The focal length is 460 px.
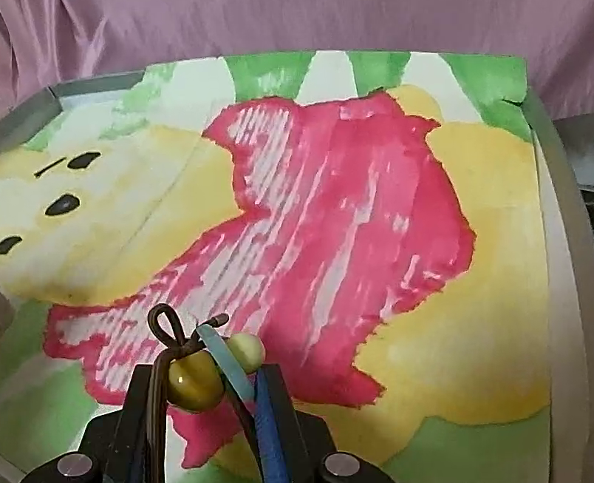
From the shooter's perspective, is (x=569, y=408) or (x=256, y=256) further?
(x=256, y=256)

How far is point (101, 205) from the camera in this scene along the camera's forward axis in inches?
8.97

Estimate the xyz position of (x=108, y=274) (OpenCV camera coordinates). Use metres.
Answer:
(-0.083, 0.015, 0.188)

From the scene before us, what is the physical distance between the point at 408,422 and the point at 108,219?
0.568ft

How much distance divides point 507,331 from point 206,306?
113 mm

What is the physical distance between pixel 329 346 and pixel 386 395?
0.027m

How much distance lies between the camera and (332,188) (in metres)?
0.214

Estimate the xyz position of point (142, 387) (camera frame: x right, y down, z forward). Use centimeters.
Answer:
(-3.6, 3.5, 10.1)

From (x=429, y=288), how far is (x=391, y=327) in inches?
0.91

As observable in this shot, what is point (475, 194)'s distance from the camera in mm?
195

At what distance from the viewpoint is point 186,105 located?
27.5 centimetres

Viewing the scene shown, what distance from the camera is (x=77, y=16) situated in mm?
736

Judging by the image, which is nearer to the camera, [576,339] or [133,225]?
[576,339]

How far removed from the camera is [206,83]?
0.892 feet

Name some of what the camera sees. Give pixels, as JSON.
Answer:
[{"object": "brown cord bracelet", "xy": [194, 382]}]

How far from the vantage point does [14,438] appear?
130mm

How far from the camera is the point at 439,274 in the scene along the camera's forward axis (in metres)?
0.170

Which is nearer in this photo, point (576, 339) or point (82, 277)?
point (576, 339)
